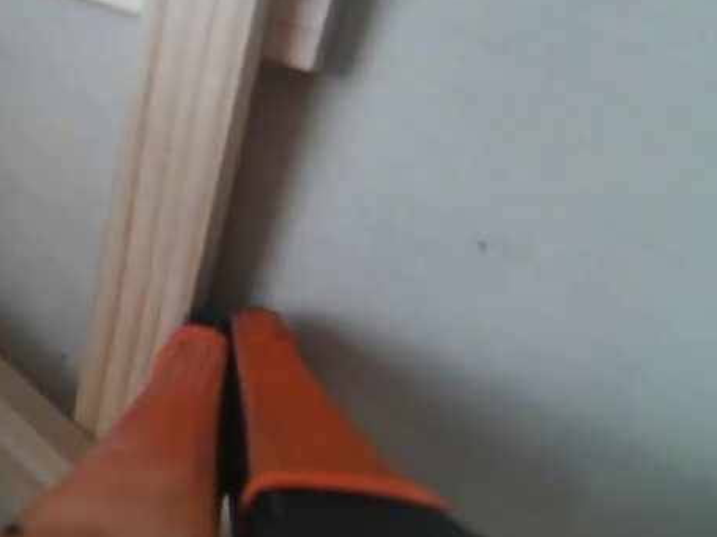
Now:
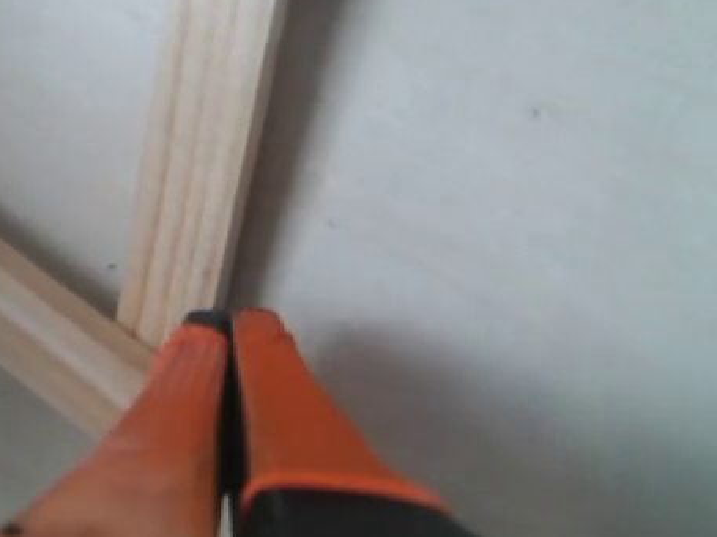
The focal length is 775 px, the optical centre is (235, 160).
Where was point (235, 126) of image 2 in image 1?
[188, 238]
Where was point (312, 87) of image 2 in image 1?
[268, 200]
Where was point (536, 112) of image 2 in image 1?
[488, 246]
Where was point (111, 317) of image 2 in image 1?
[67, 413]
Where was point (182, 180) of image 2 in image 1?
[134, 287]
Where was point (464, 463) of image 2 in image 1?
out of view
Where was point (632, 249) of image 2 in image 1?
[581, 393]
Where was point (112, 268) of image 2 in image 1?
[68, 361]
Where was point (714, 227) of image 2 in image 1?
[664, 379]
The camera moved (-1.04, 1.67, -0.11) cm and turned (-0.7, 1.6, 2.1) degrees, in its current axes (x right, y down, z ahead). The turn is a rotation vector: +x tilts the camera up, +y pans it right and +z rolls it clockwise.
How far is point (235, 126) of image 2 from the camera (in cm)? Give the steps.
Same point in image 1: (188, 238)
Lens distortion: small
With the camera's turn undone = (188, 238) rotated by (0.7, -1.6, -2.1) degrees = (169, 231)
Parallax in y = 231 − 126 = 105 px
Pixels from centre = 231 − 160 = 71 px
Depth = (focal length × move down − pixels from centre × move ahead) ÷ parallax = (775 × 1.67 − 71 × (-0.11)) ÷ 105 = (1294.25 − (-7.81)) ÷ 105 = 1302.06 ÷ 105 = 12.4 cm
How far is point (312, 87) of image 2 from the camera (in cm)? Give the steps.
Same point in image 1: (268, 200)
Lens distortion: small
With the camera's turn undone = (268, 200) rotated by (0.7, -1.6, -2.1) degrees = (248, 190)
Parallax in y = 190 − 87 = 103 px
Pixels from centre = 190 − 160 = 30 px
Depth = (focal length × move down − pixels from centre × move ahead) ÷ parallax = (775 × 1.67 − 30 × (-0.11)) ÷ 103 = (1294.25 − (-3.3)) ÷ 103 = 1297.55 ÷ 103 = 12.6 cm
